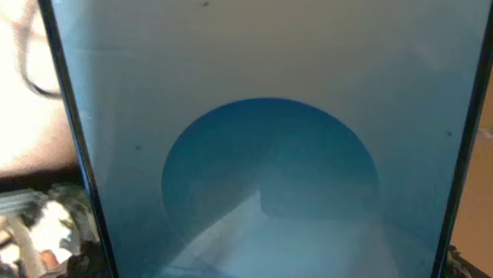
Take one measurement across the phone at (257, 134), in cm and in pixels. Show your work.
Actual size: about 7.6 cm
Opposite edges: (75, 136), (474, 132)
Size in pixels = sqrt((474 - 75)^2 + (136 - 132)^2) = 399 px
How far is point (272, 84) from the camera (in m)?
0.070
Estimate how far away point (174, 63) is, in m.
0.068
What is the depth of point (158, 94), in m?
0.071
